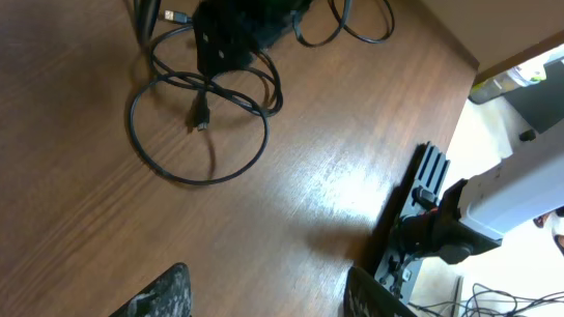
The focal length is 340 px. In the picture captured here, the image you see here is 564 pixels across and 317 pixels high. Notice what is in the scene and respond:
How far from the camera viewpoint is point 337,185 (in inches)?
20.85

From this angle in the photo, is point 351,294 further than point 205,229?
No

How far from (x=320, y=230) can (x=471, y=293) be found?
5.458 ft

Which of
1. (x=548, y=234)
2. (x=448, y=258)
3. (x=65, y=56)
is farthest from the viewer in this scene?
(x=548, y=234)

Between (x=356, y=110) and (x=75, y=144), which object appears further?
(x=356, y=110)

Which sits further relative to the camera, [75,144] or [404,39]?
[404,39]

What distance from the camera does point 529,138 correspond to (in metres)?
2.388

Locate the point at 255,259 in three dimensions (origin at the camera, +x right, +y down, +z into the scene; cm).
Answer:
(-3.5, 13.2, 43.5)

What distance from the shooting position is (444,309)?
1637mm

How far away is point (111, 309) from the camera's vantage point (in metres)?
0.348

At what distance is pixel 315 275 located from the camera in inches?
18.39

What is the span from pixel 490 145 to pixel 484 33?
1.691 m

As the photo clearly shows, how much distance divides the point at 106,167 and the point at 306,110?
305mm

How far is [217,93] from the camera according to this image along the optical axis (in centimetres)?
48.2

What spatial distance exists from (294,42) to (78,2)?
0.324m

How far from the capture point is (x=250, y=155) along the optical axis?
0.477 m

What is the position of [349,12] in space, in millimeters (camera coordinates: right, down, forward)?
(134, -288, 670)

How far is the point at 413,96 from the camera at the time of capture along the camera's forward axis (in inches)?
26.75

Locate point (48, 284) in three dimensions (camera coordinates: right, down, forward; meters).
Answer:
(-0.237, 0.128, 0.331)

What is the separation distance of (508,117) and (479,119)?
0.359m

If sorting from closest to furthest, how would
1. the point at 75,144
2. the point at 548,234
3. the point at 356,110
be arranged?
the point at 75,144
the point at 356,110
the point at 548,234

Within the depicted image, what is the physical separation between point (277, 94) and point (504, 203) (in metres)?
0.332

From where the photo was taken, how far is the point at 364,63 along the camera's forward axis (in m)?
0.643
